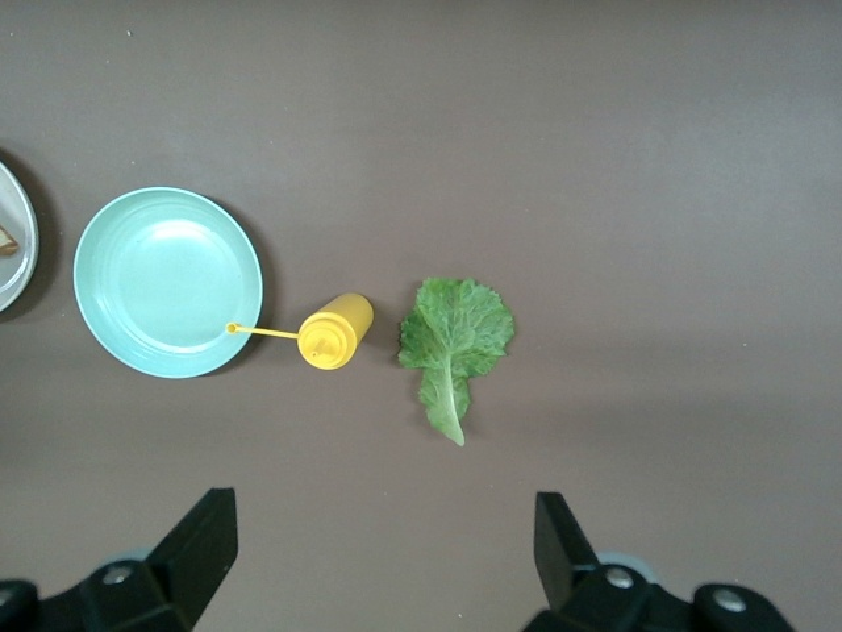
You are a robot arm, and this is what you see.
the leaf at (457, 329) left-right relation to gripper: right
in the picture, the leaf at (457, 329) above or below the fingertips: above
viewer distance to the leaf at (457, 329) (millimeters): 530
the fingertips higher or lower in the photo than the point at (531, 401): lower
